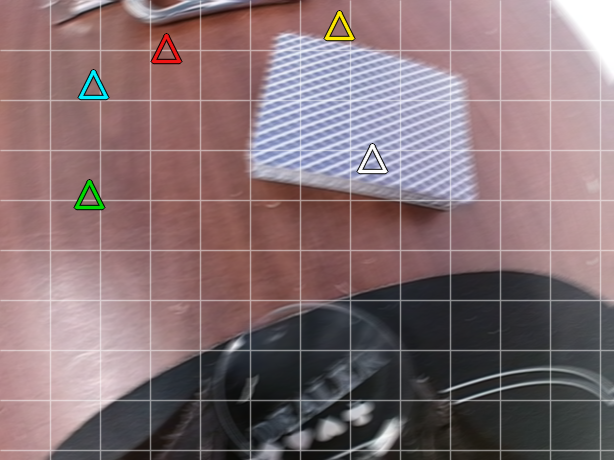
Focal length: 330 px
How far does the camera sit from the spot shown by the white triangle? 11.0 centimeters
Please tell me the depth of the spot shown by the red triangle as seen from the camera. 12.6 centimeters
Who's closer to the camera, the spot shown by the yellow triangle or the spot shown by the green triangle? the spot shown by the green triangle
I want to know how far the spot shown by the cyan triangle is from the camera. 11.5 centimeters
